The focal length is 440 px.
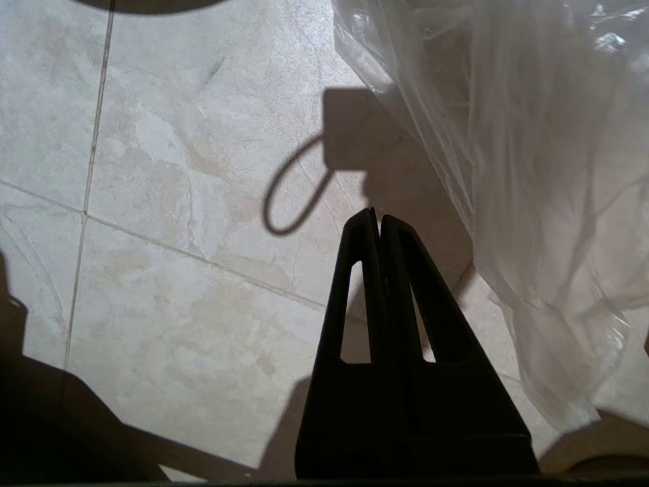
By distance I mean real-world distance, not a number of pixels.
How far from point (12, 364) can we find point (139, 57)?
0.350m

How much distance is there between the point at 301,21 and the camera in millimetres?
281

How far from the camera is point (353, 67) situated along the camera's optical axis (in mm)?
289

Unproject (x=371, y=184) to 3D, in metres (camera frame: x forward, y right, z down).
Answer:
(0.322, 0.035, -0.044)

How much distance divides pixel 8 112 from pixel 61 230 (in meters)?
0.097

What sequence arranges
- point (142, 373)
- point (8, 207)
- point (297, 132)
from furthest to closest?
point (142, 373)
point (8, 207)
point (297, 132)

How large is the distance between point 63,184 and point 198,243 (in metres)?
0.114

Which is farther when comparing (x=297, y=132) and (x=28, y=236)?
(x=28, y=236)

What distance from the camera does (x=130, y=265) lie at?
383 mm

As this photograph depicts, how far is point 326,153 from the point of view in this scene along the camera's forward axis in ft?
1.040

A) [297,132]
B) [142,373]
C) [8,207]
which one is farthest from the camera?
[142,373]

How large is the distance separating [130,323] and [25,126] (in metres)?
0.185

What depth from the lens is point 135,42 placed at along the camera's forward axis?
30.0 centimetres

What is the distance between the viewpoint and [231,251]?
1.196 feet

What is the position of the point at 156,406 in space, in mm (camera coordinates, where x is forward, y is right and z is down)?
(461, -175, 169)

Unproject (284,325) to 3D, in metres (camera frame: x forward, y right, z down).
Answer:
(0.393, -0.035, 0.073)

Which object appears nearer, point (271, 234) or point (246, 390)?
point (271, 234)

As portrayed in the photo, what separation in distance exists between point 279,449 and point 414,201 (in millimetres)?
315

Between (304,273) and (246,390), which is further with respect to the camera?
(246,390)

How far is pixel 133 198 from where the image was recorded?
35.4 cm

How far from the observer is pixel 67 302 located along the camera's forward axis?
0.411 m

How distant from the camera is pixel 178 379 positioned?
0.440 m

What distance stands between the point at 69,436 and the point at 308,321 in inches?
12.88
